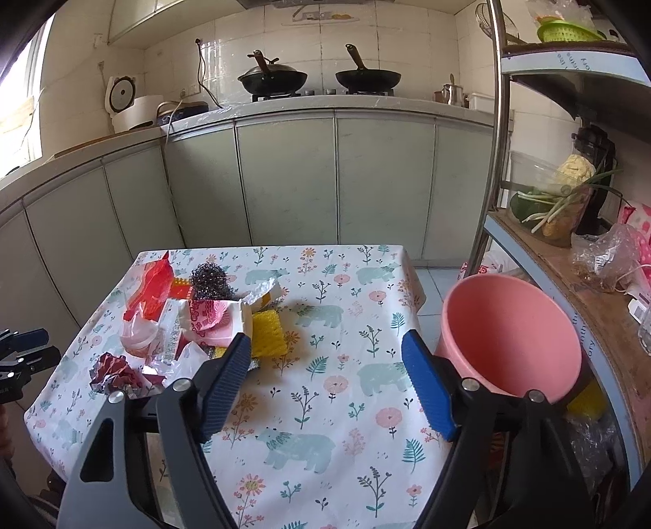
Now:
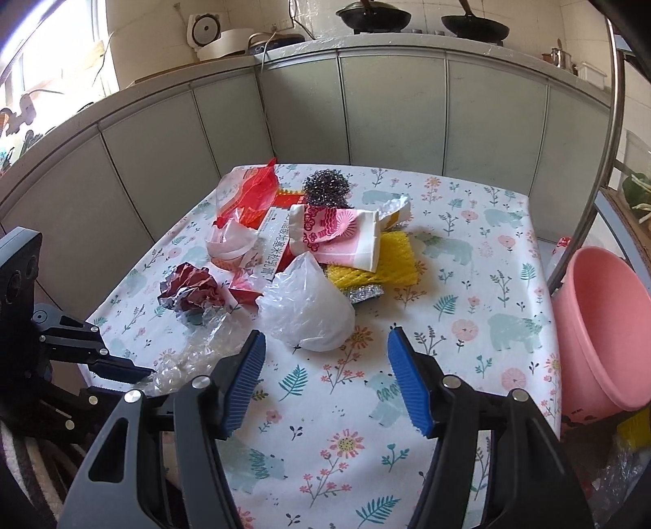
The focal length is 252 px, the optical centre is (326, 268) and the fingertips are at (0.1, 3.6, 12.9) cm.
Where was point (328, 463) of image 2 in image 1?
[241, 501]
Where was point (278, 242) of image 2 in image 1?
[174, 331]
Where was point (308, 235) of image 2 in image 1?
[195, 324]
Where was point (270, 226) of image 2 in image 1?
[168, 317]
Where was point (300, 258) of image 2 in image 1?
[186, 348]
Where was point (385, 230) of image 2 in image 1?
[259, 311]
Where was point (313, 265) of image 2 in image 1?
[198, 352]
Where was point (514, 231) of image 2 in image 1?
[385, 284]
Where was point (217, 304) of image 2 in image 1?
[135, 387]
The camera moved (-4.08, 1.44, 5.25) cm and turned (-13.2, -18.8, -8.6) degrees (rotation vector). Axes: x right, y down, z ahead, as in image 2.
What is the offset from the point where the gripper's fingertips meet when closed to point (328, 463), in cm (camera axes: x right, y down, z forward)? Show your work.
Match in image 1: (241, 501)
Lens distortion: too large to triangulate
Depth ≈ 12.2 cm
Right of the camera ≈ 0.1 cm
Down from the camera ≈ 12.2 cm
Offset = (right, down, depth) − fingertips = (0.1, 12.2, 12.2) − (0.1, 3.6, 12.9) = (0.0, 8.6, -0.7) cm
Between the fingers? no
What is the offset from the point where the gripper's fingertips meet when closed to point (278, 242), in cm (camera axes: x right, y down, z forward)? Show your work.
Match in image 1: (174, 331)
Lens distortion: too large to triangulate
Depth ≈ 23.6 cm
Right of the camera = (x − centre x) × depth ÷ focal length = (278 − 326) × 23.6 ÷ 252 = -4.5 cm
Down from the camera = (y − centre y) × depth ÷ focal length = (242 − 268) × 23.6 ÷ 252 = -2.4 cm
Offset = (right, down, depth) − fingertips = (-4.5, -2.4, 23.6) − (0.1, 3.6, 12.9) = (-4.6, -6.0, 10.7) cm
Between the fingers? no
